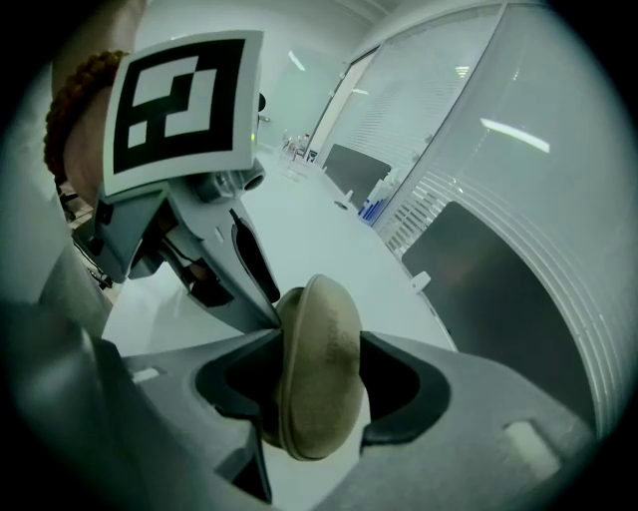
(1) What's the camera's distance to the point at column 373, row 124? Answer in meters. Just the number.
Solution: 0.716
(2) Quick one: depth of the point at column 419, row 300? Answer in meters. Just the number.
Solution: 0.351
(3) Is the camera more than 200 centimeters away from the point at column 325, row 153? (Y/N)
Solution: N
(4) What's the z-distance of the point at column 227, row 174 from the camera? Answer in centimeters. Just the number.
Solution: 7.2
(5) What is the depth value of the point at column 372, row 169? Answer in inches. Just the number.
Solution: 25.2
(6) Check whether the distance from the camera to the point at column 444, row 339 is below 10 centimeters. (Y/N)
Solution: N
